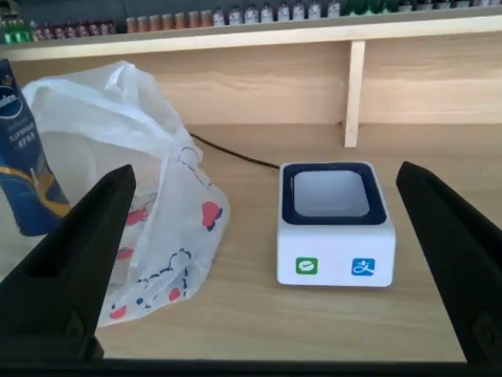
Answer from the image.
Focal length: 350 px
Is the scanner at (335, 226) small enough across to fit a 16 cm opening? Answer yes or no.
yes

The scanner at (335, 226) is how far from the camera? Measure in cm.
28.0

